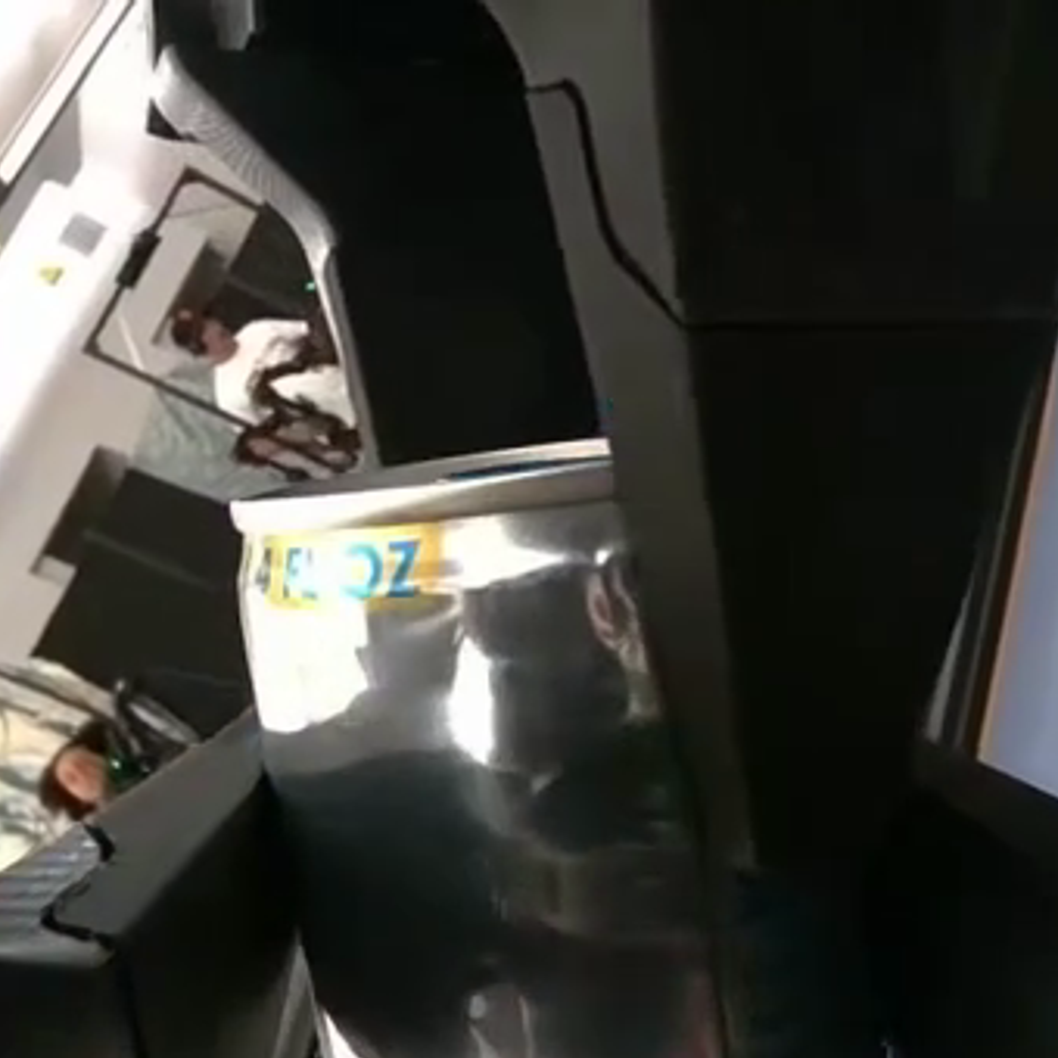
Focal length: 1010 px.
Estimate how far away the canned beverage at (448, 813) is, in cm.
8.5
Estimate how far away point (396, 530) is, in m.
0.079
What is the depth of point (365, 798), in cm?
8.3
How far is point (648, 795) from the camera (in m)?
0.078
